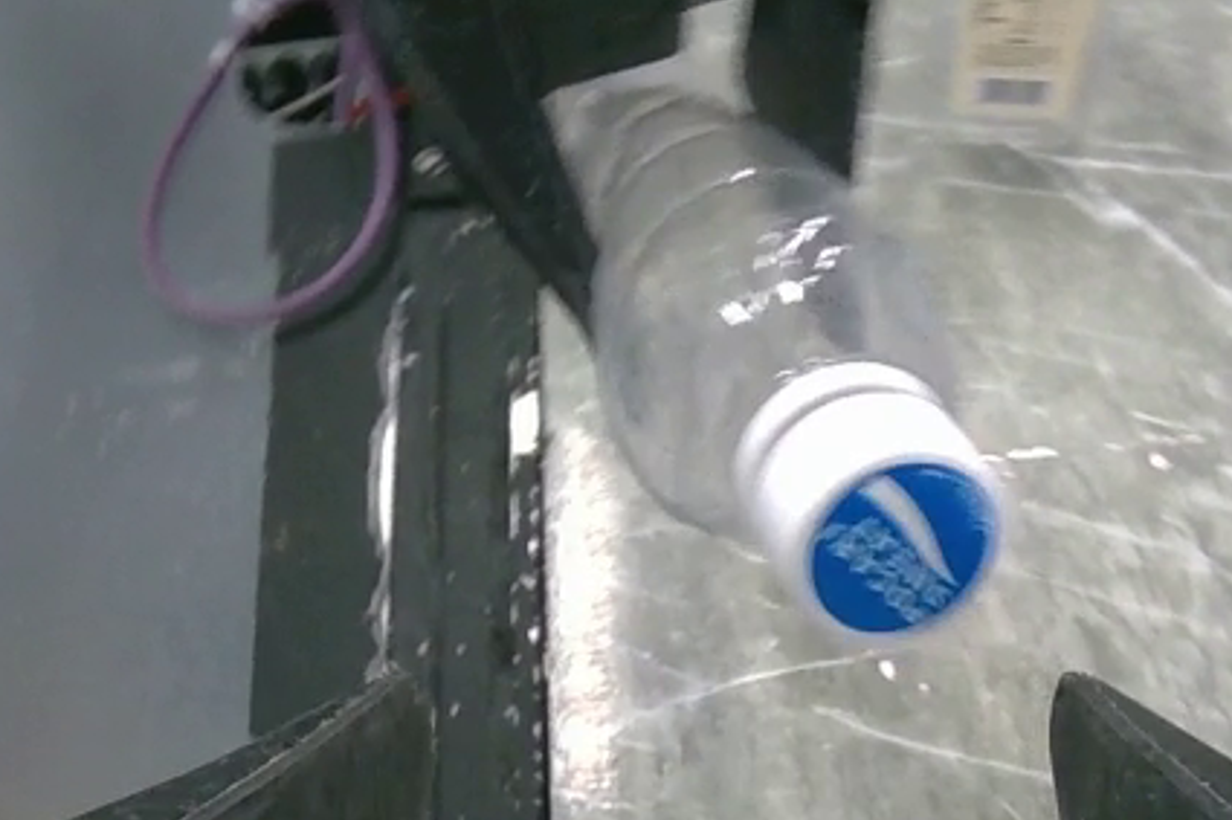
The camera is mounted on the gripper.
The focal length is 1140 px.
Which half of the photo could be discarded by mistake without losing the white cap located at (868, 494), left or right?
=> Left.
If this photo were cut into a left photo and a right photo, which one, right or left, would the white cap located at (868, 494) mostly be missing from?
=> Left.
